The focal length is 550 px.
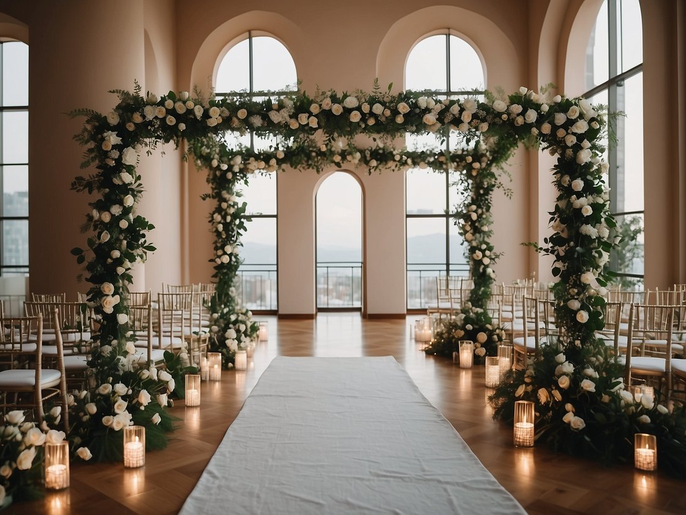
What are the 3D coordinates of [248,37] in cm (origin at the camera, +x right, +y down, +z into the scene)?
(-196, -458, 1145)

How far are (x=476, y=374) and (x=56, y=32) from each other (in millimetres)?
7009

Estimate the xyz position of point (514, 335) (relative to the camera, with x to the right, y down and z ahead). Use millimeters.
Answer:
(2100, 960, 6812)

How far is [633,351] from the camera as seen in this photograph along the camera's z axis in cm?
504

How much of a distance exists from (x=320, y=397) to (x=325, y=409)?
1.32 feet

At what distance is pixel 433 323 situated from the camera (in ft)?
25.5

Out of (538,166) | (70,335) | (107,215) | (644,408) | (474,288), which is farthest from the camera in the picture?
(538,166)

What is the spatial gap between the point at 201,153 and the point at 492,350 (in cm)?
431

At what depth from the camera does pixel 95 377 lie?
406cm

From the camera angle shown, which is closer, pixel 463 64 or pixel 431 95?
pixel 431 95

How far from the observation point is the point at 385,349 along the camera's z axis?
7447 millimetres

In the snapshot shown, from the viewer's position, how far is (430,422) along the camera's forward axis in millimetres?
4120

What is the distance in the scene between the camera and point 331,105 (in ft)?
14.9

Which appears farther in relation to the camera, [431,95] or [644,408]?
[431,95]

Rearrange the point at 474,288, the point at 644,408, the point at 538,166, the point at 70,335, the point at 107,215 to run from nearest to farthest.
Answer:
the point at 644,408 < the point at 107,215 < the point at 70,335 < the point at 474,288 < the point at 538,166

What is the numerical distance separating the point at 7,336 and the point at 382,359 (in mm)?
3907

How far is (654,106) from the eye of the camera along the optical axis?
7300 millimetres

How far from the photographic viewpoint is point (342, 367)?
613cm

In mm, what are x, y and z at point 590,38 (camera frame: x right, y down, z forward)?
(4396, -3887, 9901)

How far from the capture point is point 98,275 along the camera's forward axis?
13.8 feet

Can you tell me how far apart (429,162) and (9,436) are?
6019 mm

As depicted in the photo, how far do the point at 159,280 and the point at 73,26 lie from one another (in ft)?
14.0

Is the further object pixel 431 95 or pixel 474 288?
pixel 474 288
